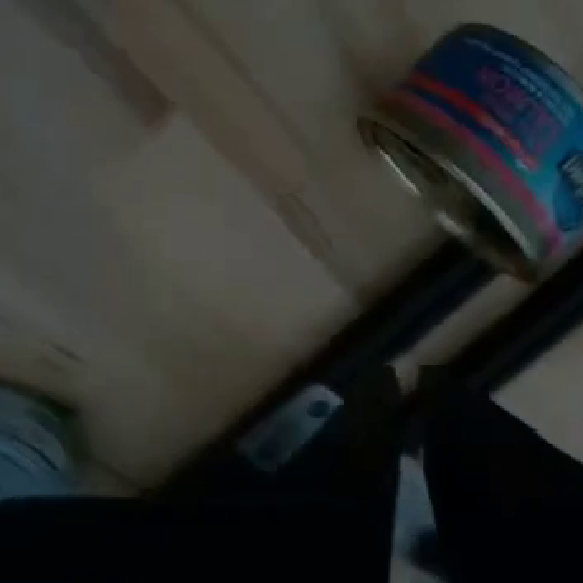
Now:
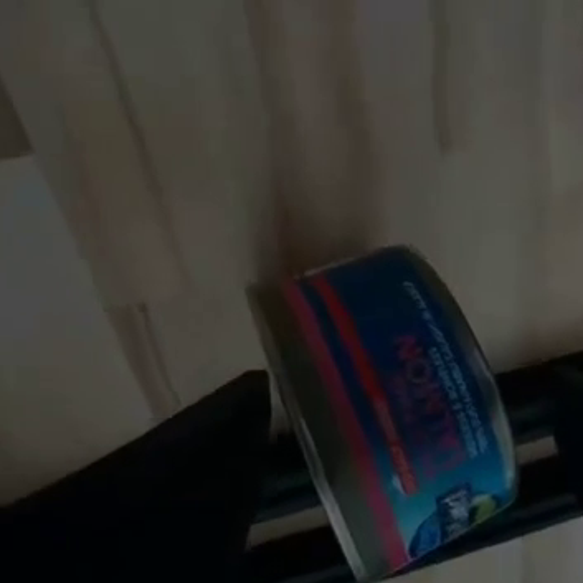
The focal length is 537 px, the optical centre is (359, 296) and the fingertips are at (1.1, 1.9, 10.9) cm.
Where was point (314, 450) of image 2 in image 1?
[461, 172]
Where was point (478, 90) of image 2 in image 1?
out of view
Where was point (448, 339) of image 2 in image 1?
[516, 57]
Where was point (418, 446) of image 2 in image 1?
[524, 133]
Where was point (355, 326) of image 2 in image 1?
[444, 82]
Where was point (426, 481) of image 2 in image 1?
[541, 154]
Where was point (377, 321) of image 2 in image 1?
[457, 71]
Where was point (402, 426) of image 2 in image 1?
[507, 126]
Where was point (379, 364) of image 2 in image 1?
[471, 94]
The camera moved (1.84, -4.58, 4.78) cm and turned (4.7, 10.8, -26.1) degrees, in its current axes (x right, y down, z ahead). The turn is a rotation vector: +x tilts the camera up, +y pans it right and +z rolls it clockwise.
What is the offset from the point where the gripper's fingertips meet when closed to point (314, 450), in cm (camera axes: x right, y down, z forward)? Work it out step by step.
In image 1: (461, 172)
Lens distortion: small
Without the rotation = (461, 172) rotated by (-4.7, -10.8, 26.1) degrees = (394, 252)
Shift in y = 252 - 450 = -198 px
Pixels from centre = 252 - 296 = -44 px
Depth = (focal length * move down - pixels from centre * move ahead) / shift = (537 * (-4.58) - (-44) * 4.78) / (-198) = (-2459.46 - (-210.32)) / (-198) = -2249.14 / (-198) = 11.4 cm
Right of the camera = (x - centre x) * depth / focal length = (314 - 359) * 11.4 / 537 = -1.0 cm
Down from the camera = (y - centre y) * depth / focal length = (450 - 296) * 11.4 / 537 = 3.3 cm
From the fingertips = (right, down, depth) - fingertips = (-1.0, 3.3, 11.4) - (1.1, 1.9, 10.9) = (-2.1, 1.4, 0.5) cm
Between the fingers? maybe
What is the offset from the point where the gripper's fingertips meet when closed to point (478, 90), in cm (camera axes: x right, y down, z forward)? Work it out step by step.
In image 1: out of view, so can't triangulate
Estimated depth: about 15.8 cm
Right of the camera = (x - centre x) * depth / focal length = (478 - 359) * 15.8 / 537 = 3.5 cm
Down from the camera = (y - centre y) * depth / focal length = (90 - 296) * 15.8 / 537 = -6.1 cm
From the fingertips = (right, down, depth) - fingertips = (3.5, -6.1, 15.8) - (1.1, 1.9, 10.9) = (2.4, -8.0, 4.9) cm
Between the fingers? no
